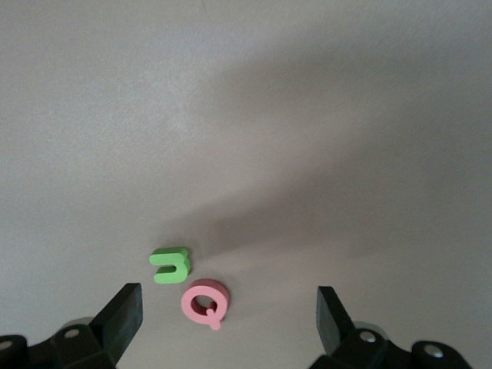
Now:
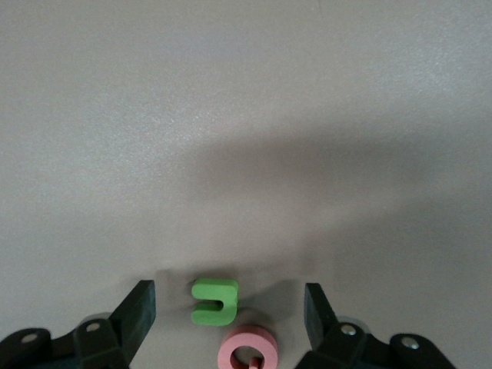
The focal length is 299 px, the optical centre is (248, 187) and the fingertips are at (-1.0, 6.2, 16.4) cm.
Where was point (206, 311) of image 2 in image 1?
[163, 273]
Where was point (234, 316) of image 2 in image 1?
[186, 275]
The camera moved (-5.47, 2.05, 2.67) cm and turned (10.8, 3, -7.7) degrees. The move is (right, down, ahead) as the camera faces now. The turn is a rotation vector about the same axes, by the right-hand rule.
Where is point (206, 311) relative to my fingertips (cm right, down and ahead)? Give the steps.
Same point in image 1: (163, 273)
Lens distortion: small
Without the rotation = (163, 273) rotated by (-10.8, -3, 7.7) degrees = (123, 326)
Parallax in x = 123 − 206 = -83 px
Pixels from centre = 123 − 248 = -125 px
Depth = (focal length × move right − pixels from centre × move ahead) / parallax = (299 × (-5.47) − (-125) × 2.67) / (-83) = (-1635.53 − (-333.75)) / (-83) = -1301.78 / (-83) = 15.7 cm
Right of the camera = (x − centre x) × depth / focal length = (206 − 248) × 15.7 / 299 = -2.2 cm
Down from the camera = (y − centre y) × depth / focal length = (311 − 187) × 15.7 / 299 = 6.5 cm
From the fingertips = (right, down, depth) − fingertips = (-2.2, 6.5, 15.7) − (-1.0, 6.2, 16.4) = (-1.2, 0.3, -0.7) cm
Is that point where the fingertips would close? yes
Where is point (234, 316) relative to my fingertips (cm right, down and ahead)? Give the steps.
Same point in image 1: (186, 275)
Lens distortion: small
Without the rotation = (186, 275) rotated by (-10.8, -3, 7.7) degrees = (148, 331)
Parallax in x = 148 − 234 = -86 px
Pixels from centre = 148 − 248 = -100 px
Depth = (focal length × move right − pixels from centre × move ahead) / parallax = (299 × (-5.47) − (-100) × 2.67) / (-86) = (-1635.53 − (-267)) / (-86) = -1368.53 / (-86) = 15.9 cm
Right of the camera = (x − centre x) × depth / focal length = (234 − 248) × 15.9 / 299 = -0.7 cm
Down from the camera = (y − centre y) × depth / focal length = (316 − 187) × 15.9 / 299 = 6.9 cm
From the fingertips = (right, down, depth) − fingertips = (-0.7, 6.9, 15.9) − (-1.0, 6.2, 16.4) = (0.3, 0.7, -0.5) cm
Is that point where the fingertips would close? yes
